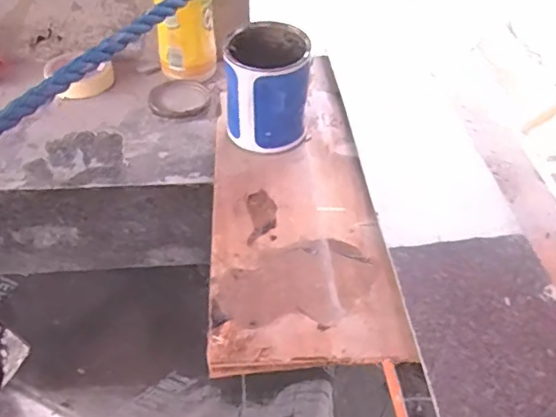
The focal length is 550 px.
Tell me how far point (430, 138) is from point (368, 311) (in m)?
0.288

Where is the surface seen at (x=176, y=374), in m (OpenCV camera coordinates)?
(-0.209, 0.342, 1.129)

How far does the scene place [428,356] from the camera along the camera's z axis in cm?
44.9

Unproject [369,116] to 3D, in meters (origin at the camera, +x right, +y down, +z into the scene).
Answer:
(0.120, -0.120, 0.718)

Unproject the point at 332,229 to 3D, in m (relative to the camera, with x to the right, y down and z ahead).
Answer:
(0.057, 0.022, 0.579)

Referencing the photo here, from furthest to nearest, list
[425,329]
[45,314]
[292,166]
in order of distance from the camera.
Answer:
[45,314] → [292,166] → [425,329]

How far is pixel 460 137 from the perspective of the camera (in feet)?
2.297

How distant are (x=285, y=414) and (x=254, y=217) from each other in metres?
0.827

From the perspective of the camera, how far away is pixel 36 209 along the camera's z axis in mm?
674

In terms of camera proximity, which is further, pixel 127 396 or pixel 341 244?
pixel 127 396

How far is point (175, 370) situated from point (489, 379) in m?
0.807

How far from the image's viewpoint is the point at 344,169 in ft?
2.161

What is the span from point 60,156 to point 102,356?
1.735 ft

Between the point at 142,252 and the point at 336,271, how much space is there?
318mm

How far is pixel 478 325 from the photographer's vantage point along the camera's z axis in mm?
472

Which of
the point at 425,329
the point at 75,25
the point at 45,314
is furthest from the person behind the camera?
the point at 45,314

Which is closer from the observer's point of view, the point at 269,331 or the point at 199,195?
the point at 269,331

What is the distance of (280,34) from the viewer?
0.660 meters

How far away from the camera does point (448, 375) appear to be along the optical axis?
1.432ft

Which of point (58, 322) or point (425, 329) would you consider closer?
point (425, 329)

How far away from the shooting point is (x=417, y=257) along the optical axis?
530 millimetres

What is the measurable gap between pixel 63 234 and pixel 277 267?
0.321m

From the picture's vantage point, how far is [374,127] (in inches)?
27.42
